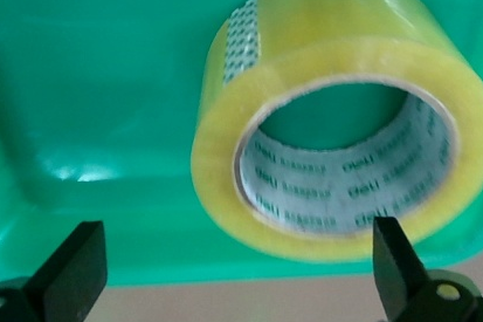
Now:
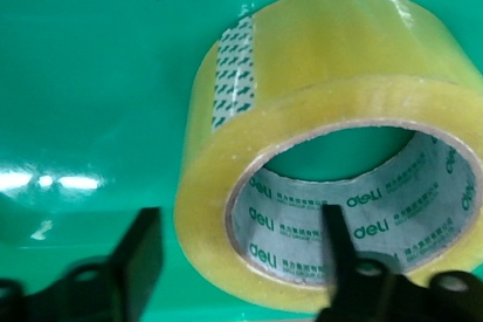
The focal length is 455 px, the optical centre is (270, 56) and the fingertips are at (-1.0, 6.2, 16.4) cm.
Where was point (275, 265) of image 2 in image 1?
[278, 214]
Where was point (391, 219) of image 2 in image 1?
[381, 179]
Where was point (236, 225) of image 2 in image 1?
[243, 176]
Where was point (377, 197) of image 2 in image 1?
[369, 162]
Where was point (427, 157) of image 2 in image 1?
[413, 124]
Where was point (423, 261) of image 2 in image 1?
[409, 214]
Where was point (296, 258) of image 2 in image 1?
[296, 210]
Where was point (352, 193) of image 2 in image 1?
[347, 160]
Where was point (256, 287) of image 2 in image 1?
[261, 234]
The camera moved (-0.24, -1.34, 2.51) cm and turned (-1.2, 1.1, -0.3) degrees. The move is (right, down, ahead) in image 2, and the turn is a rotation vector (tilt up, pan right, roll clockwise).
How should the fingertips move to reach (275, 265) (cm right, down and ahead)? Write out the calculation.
In image 1: (278, 214)
Lens distortion: small
With the camera's turn undone = (278, 214) rotated by (1.2, -1.1, 0.3) degrees = (268, 203)
Parallax in y = 203 − 265 = -62 px
Pixels from centre = 203 − 56 = 147 px
Depth = (focal length × move down − pixels from centre × move ahead) / parallax = (455 × (-1.34) − 147 × 2.51) / (-62) = (-609.7 − 368.97) / (-62) = -978.67 / (-62) = 15.8 cm
Right of the camera = (x − centre x) × depth / focal length = (275 − 270) × 15.8 / 455 = 0.2 cm
Down from the camera = (y − centre y) × depth / focal length = (265 − 56) × 15.8 / 455 = 7.3 cm
Offset = (right, down, depth) − fingertips = (0.2, 7.3, 15.8) − (-1.0, 6.2, 16.4) = (1.2, 1.1, -0.6) cm
If I closed now, would that point be between the fingertips? maybe
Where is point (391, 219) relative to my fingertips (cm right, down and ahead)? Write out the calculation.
In image 1: (381, 179)
Lens distortion: small
With the camera's turn undone = (381, 179) rotated by (1.2, -1.1, 0.3) degrees = (371, 169)
Parallax in y = 169 − 219 = -50 px
Pixels from centre = 169 − 56 = 113 px
Depth = (focal length × move down − pixels from centre × move ahead) / parallax = (455 × (-1.34) − 113 × 2.51) / (-50) = (-609.7 − 283.63) / (-50) = -893.33 / (-50) = 17.9 cm
Right of the camera = (x − centre x) × depth / focal length = (391 − 270) × 17.9 / 455 = 4.8 cm
Down from the camera = (y − centre y) × depth / focal length = (219 − 56) × 17.9 / 455 = 6.4 cm
Offset = (right, down, depth) − fingertips = (4.8, 6.4, 17.9) − (-1.0, 6.2, 16.4) = (5.8, 0.2, 1.5) cm
If I closed now, would that point be between the fingertips? no
